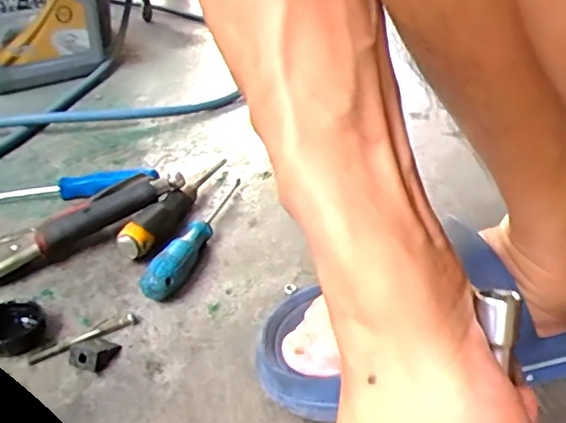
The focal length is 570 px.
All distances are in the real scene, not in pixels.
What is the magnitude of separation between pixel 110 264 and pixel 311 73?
342 mm

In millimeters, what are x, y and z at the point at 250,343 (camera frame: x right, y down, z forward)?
(-23, 93, 398)

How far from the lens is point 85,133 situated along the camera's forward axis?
2.389 ft

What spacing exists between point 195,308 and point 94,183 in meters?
0.215

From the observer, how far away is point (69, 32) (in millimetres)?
892

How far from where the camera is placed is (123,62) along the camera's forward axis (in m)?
0.992

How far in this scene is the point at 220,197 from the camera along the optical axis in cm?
57.5

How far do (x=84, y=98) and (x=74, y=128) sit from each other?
0.119 meters

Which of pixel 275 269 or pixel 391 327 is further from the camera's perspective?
pixel 275 269

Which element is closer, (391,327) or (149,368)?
(391,327)

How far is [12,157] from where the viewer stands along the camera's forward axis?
66.3cm

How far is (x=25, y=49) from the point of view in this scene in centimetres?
84.5

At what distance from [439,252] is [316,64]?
0.246ft

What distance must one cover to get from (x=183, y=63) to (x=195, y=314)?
666 millimetres

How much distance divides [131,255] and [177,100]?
1.419 feet

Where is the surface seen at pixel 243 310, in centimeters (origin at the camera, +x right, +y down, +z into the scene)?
(-3.0, 7.6, 43.0)

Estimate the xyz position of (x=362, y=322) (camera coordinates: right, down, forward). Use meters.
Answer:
(0.025, 0.035, 0.177)

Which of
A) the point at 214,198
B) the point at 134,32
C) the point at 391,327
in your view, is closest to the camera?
the point at 391,327

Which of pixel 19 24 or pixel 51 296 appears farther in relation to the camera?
pixel 19 24

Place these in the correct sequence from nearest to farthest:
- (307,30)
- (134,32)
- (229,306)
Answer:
(307,30) < (229,306) < (134,32)

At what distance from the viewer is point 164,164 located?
0.642m

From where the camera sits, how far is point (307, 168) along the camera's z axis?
0.601 ft

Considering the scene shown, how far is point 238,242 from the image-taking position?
50.9 cm
